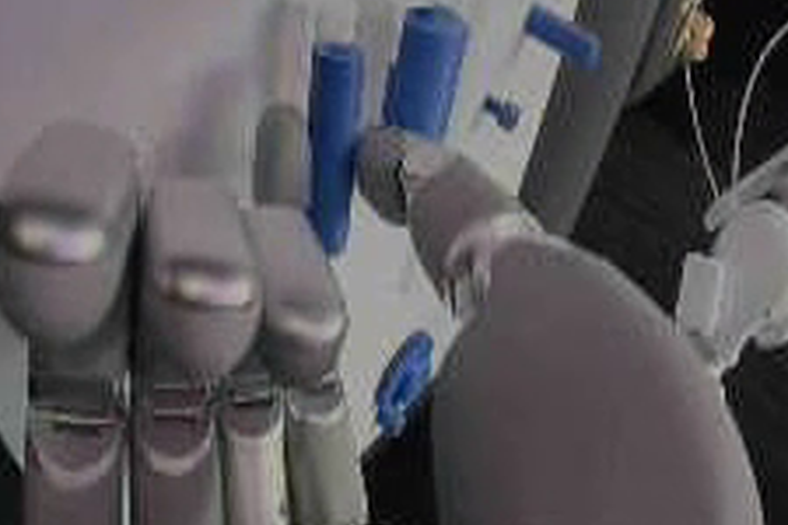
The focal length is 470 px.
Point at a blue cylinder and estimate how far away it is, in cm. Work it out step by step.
Position in the image: (422, 89)
Endpoints: (396, 62), (457, 77)
Size in the image = sqrt((457 - 396)^2 + (77 - 62)^2) = 63 px
Physical size: about 2.1 cm
Depth = focal length * physical size / size in the image = 470 * 2.1 / 63 = 15.7 cm
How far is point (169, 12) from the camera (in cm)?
10.5
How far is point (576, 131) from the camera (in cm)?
47.5
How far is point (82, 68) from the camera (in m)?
0.09
